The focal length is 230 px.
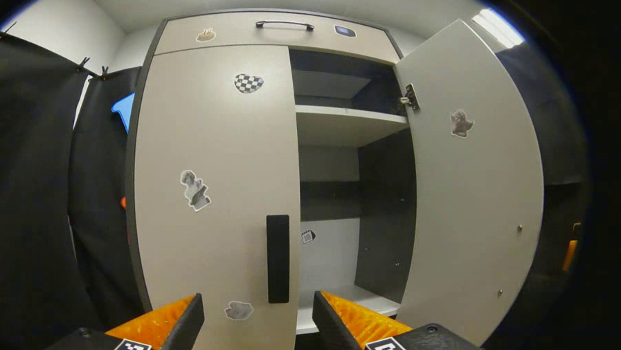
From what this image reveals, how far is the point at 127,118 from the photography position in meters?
0.643

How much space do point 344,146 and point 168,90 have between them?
47.6cm

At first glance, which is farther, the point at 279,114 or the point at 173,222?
the point at 279,114

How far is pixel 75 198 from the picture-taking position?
0.479 meters

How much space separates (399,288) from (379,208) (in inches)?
8.84

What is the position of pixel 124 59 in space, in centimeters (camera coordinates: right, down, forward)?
(-121.9, -103.3, 96.4)

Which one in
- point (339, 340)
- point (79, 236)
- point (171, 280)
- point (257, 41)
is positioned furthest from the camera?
point (79, 236)

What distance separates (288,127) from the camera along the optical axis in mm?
320

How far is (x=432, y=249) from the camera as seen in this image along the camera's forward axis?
1.024ft

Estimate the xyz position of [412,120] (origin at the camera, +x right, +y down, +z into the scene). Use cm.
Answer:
(19.5, -11.7, 37.5)

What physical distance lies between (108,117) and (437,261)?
3.806ft

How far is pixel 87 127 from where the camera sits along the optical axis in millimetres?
541

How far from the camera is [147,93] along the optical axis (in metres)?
0.263

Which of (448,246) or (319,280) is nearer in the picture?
(448,246)

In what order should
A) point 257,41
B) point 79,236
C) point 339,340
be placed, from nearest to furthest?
point 339,340 < point 257,41 < point 79,236

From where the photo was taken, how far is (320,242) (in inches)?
23.75

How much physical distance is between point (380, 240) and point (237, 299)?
0.371 metres

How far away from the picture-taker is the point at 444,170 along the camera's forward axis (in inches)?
11.92

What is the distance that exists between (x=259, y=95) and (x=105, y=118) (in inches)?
31.97

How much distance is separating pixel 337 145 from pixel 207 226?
1.469 feet

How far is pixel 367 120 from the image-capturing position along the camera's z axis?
398 mm

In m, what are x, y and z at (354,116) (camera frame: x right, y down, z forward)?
(0.080, -0.117, 0.374)

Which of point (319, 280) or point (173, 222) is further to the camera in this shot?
point (319, 280)
